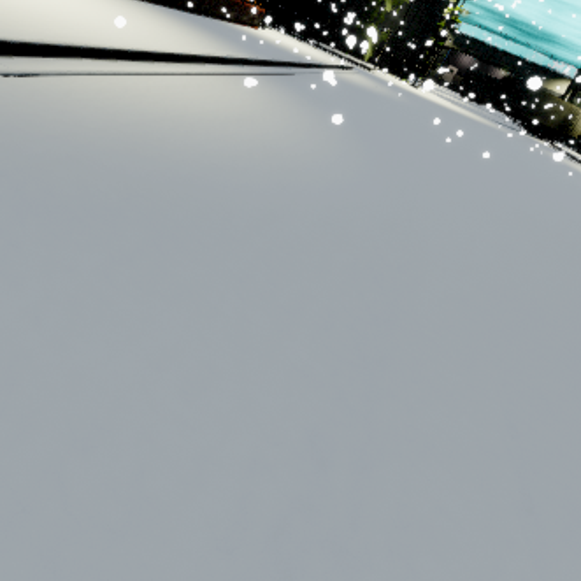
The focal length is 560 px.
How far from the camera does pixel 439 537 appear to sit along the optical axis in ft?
9.02

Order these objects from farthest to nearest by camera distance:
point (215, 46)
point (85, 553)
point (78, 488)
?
point (215, 46) > point (78, 488) > point (85, 553)

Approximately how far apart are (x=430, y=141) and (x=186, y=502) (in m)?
15.7

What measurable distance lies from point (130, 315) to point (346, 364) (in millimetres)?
1395

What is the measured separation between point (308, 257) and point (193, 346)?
6.50ft

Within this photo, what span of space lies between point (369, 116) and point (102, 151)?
1202cm

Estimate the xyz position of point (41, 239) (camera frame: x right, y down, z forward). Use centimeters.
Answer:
(-150, -31, 319)

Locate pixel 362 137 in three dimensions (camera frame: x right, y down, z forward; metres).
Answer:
(1.47, -3.26, 11.78)

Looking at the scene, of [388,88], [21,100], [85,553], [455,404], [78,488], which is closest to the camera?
[85,553]

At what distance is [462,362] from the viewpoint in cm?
444

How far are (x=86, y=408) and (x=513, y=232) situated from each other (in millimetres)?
8659

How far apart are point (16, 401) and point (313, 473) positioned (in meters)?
1.33

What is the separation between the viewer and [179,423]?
2.54 m

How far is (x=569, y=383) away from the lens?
5.01 meters

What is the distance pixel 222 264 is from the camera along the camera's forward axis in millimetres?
3999

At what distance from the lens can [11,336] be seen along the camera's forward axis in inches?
96.3

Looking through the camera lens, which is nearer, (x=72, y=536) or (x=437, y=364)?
(x=72, y=536)

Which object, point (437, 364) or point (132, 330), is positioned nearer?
point (132, 330)

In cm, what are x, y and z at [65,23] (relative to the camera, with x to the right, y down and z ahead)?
(-344, -410, 777)

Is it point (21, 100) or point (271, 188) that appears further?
point (271, 188)

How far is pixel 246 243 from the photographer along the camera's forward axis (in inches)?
177

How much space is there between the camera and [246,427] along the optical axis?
8.95ft

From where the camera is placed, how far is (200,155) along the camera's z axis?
5944 millimetres
